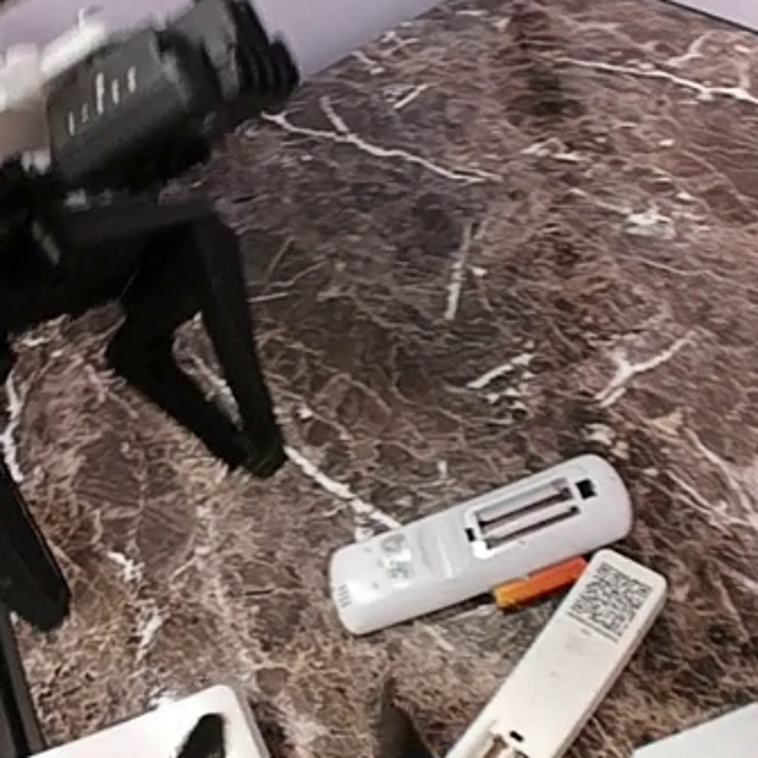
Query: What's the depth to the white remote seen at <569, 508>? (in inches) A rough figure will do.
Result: ~13 in
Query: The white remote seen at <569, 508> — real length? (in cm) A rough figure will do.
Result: ~14 cm
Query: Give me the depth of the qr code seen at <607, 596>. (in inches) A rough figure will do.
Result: ~12 in
